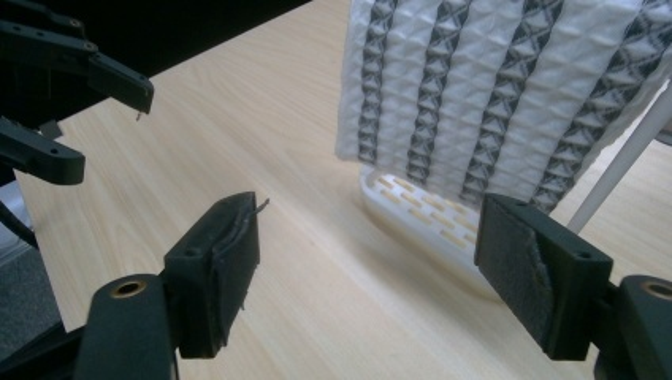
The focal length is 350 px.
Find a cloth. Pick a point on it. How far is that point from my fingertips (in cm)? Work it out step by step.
Where the fingertips would meet: at (362, 210), depth ≈ 11.2 cm
Cloth: at (495, 86), depth ≈ 15.6 cm
Ahead = object depth - fingertip depth = 15.6 - 11.2 = 4.4 cm
Right of the fingertips ≈ 6.4 cm
Down from the fingertips ≈ -5.4 cm
Distance = √(ahead² + right² + down²) = √(4.4² + 6.4² + (-5.4)²) = 9.5 cm
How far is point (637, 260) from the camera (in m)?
0.248
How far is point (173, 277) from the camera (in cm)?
6.5
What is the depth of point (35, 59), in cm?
20.2
